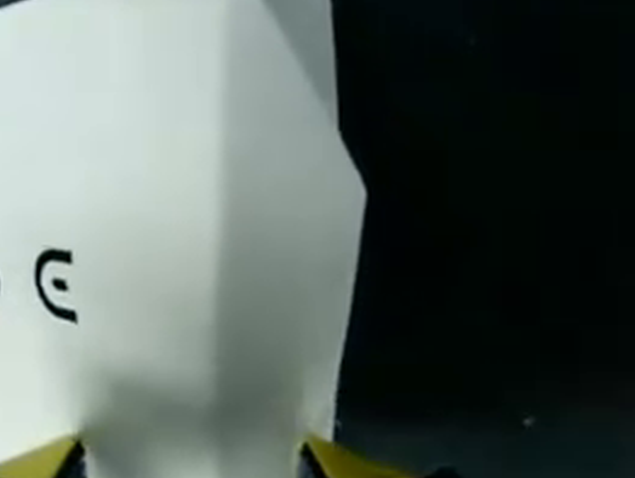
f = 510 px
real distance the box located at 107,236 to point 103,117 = 2.3 cm
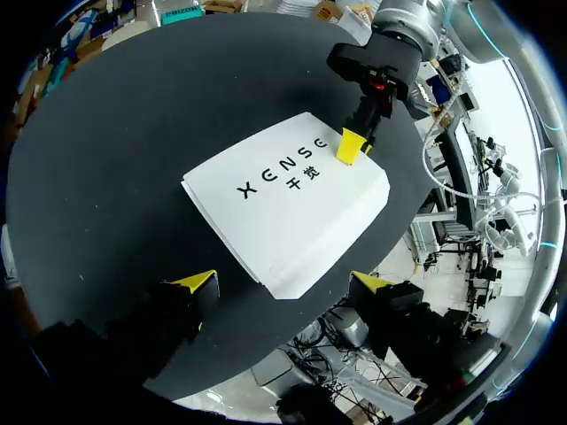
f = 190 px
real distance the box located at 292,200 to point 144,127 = 23.1 cm
